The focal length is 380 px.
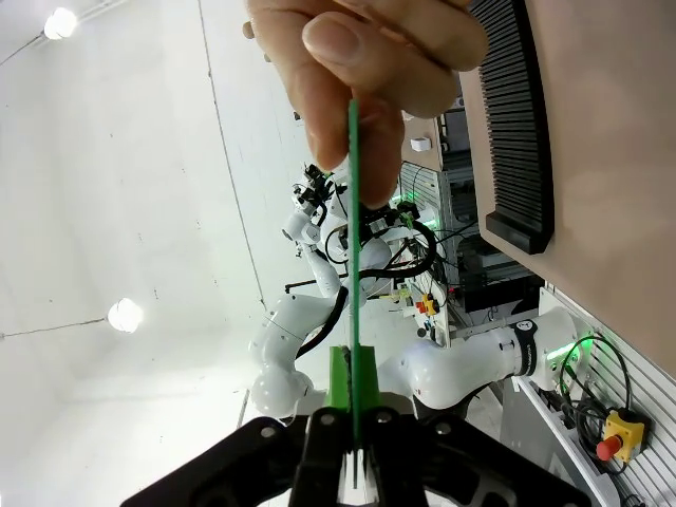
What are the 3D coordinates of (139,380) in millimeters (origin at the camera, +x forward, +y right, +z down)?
(4291, -2577, 1523)

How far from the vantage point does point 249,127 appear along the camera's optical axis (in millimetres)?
4594

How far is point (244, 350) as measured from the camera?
4655 millimetres

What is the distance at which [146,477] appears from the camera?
8.852 feet

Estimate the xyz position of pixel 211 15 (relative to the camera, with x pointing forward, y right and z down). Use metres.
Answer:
(4.053, -1.674, -3.237)

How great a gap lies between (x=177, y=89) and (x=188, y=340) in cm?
350.4

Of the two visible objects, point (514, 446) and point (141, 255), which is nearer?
point (514, 446)

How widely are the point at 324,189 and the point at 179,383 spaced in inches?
140.90

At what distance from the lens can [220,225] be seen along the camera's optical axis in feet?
16.266

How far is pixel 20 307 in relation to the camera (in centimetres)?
371.7

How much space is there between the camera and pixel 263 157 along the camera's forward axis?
4737mm

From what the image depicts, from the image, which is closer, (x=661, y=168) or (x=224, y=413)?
(x=661, y=168)

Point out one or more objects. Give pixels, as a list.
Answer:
- PCB (354,243)

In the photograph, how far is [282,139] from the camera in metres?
4.684

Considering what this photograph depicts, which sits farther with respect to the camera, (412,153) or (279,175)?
(279,175)

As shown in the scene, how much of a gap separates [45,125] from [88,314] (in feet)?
9.500

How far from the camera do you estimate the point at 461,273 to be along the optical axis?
6.543 feet

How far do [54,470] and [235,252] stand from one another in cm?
364.7
